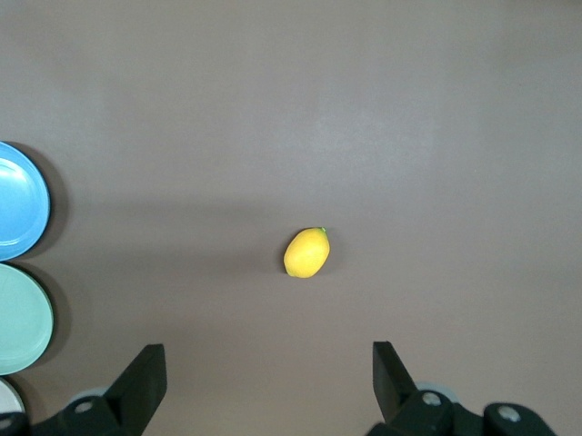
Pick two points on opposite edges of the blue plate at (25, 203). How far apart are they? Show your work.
Real size ≈ 15.6 cm
Edge pixels: (25, 155), (25, 252)
Size in pixels = 252 - 155 = 97 px
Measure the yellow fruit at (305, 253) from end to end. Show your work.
Real size ≈ 9.0 cm
Edge pixels: (292, 275), (323, 228)
Size in pixels = sqrt((323 - 292)^2 + (275 - 228)^2) = 56 px
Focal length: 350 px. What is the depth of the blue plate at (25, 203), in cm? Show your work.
Distance = focal length * real size / size in pixels = 350 * 15.6 / 97 = 56.3 cm
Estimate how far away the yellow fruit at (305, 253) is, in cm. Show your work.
Distance = focal length * real size / size in pixels = 350 * 9.0 / 56 = 56.2 cm
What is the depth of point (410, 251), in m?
0.595
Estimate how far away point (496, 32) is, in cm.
54.7
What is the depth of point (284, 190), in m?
0.579
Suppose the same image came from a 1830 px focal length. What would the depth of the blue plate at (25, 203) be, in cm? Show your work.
Distance = focal length * real size / size in pixels = 1830 * 15.6 / 97 = 294.3 cm
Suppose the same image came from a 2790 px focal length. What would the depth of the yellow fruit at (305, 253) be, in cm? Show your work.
Distance = focal length * real size / size in pixels = 2790 * 9.0 / 56 = 448.4 cm
